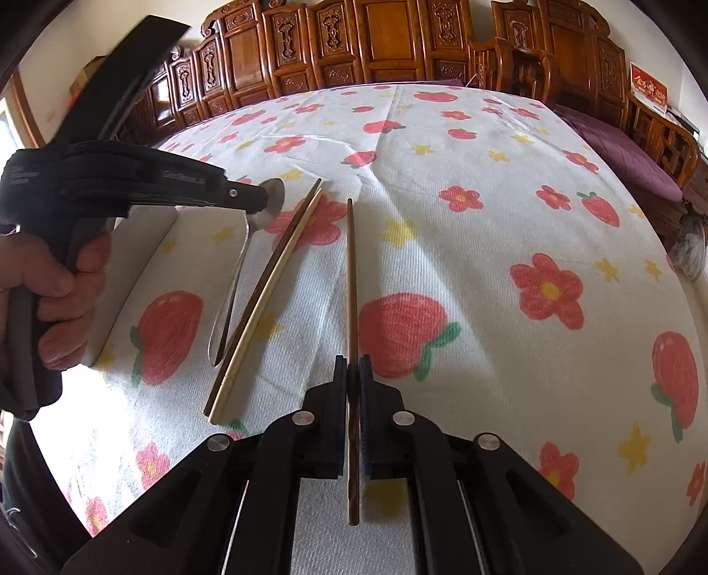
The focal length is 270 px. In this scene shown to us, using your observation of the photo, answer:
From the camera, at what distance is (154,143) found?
119.8cm

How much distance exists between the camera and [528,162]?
21.6 centimetres

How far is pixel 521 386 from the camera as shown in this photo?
0.360 ft

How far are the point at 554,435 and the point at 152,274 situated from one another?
0.321m

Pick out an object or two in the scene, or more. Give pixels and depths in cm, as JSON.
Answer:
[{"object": "metal spoon", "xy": [272, 204], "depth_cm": 19.3}]

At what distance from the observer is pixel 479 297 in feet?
0.464

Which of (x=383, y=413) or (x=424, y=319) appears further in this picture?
(x=424, y=319)

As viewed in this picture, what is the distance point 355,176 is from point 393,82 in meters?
0.995

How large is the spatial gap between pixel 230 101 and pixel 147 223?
136.2 centimetres

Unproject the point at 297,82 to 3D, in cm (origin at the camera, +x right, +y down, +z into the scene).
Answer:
(-25.6, -100.8, 95.3)

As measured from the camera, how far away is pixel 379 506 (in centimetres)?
9.2

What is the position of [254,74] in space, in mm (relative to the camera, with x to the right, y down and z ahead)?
(-485, -1105, 936)

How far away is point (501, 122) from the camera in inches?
11.11

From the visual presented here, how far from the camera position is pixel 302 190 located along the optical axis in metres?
0.229

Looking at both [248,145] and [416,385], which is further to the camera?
[248,145]

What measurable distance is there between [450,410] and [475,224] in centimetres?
12.7

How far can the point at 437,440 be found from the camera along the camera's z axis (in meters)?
0.068

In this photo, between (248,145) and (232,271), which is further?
(248,145)
